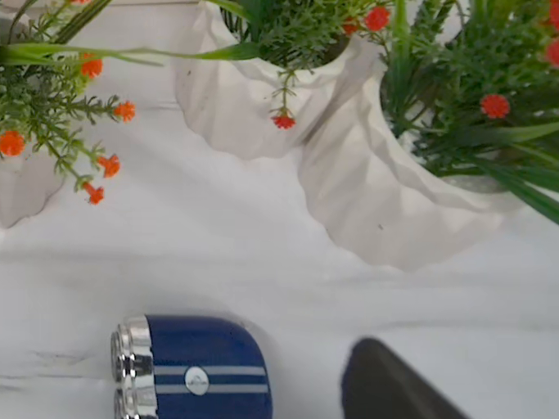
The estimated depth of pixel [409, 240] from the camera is 13.1 inches.
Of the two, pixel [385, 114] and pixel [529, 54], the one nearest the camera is pixel [529, 54].
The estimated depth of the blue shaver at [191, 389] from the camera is 10.7 inches.
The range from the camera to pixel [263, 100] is 12.1 inches.
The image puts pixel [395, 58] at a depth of 10.8 inches.
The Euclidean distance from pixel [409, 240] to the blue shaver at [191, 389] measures 5.2 inches.
